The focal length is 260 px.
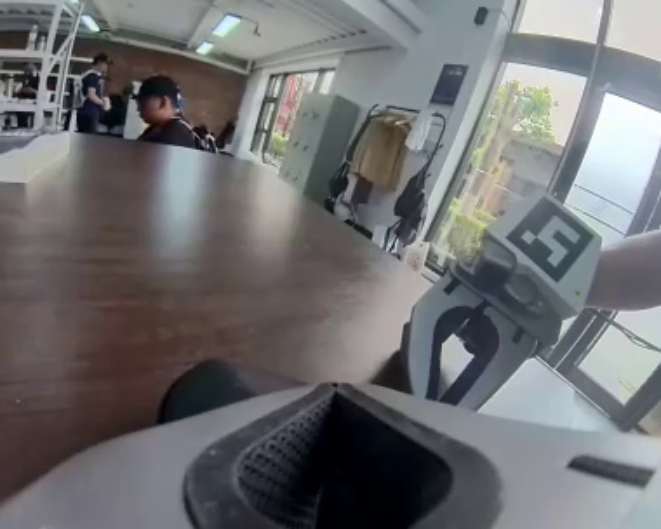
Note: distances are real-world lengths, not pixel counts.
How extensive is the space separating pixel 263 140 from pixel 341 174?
3535mm

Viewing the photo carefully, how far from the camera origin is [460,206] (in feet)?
8.400

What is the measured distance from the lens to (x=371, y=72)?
2873 mm

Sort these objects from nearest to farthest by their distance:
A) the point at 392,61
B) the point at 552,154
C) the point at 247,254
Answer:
the point at 247,254 < the point at 552,154 < the point at 392,61

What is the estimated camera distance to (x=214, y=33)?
319.5 cm

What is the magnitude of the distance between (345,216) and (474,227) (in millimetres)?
1379

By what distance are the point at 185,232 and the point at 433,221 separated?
2.729 m

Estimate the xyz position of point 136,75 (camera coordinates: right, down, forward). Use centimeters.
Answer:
(-421.7, -404.9, 409.4)

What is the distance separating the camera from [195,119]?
516.7 centimetres

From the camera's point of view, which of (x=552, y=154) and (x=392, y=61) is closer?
(x=552, y=154)

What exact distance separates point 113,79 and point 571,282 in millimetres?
7243

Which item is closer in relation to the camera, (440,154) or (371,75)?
(440,154)

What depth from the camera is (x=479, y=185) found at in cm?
238.0

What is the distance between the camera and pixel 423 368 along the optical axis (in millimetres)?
175

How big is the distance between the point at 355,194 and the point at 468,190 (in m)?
1.204

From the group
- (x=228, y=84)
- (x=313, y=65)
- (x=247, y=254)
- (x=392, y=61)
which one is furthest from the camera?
(x=228, y=84)

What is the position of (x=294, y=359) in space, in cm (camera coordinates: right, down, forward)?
(-2.8, 7.5, 19.9)

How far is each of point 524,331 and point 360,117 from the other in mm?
3479

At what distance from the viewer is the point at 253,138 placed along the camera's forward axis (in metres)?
5.576

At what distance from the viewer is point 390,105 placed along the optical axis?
2.682 m

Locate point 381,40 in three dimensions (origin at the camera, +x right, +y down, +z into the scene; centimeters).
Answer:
(59.7, -258.7, 241.8)

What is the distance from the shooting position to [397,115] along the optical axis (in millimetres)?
2342

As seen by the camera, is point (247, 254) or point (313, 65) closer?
point (247, 254)
